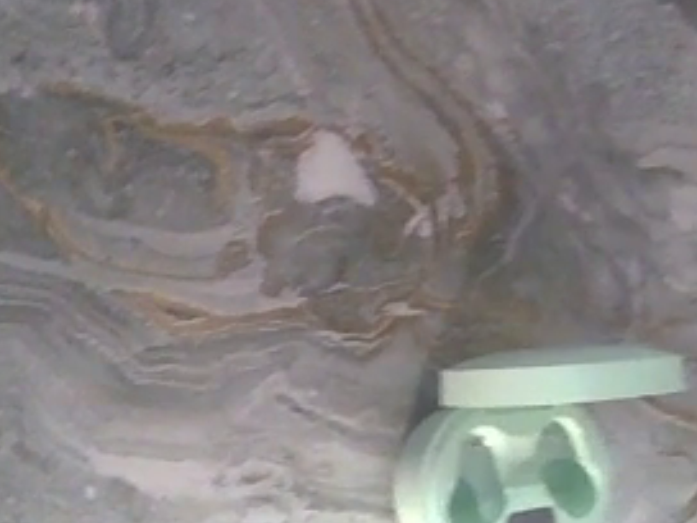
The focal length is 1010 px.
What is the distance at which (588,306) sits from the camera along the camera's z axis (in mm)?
279

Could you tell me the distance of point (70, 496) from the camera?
19.5 centimetres

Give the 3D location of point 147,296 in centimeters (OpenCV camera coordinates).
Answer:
(-4.1, 0.7, 20.9)

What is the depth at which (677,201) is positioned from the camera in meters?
0.306

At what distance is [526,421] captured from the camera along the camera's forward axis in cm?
23.8

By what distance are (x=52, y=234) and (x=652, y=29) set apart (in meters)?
0.200

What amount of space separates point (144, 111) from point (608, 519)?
164 millimetres

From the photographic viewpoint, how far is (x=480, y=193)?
0.860ft

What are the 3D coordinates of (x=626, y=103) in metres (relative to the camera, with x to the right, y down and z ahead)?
(0.084, -0.048, 0.299)

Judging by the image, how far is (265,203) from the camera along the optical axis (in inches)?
8.93

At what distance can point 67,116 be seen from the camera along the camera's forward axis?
0.204 metres

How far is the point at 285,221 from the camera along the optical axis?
229 millimetres

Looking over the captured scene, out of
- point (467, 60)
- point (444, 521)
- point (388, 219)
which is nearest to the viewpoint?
point (444, 521)

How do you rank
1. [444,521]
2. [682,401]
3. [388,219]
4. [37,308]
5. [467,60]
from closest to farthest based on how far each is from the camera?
[37,308]
[444,521]
[388,219]
[467,60]
[682,401]

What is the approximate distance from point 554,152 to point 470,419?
0.291 ft

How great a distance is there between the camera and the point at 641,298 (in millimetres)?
292

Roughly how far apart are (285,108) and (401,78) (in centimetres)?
3.6

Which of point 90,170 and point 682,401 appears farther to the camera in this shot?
point 682,401

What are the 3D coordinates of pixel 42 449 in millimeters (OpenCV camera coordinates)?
(-58, 36, 194)

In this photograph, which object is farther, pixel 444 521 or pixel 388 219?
pixel 388 219

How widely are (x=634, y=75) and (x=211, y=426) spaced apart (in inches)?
6.77

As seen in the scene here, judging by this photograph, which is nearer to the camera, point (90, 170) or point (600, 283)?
point (90, 170)

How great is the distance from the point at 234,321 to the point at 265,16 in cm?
7.1
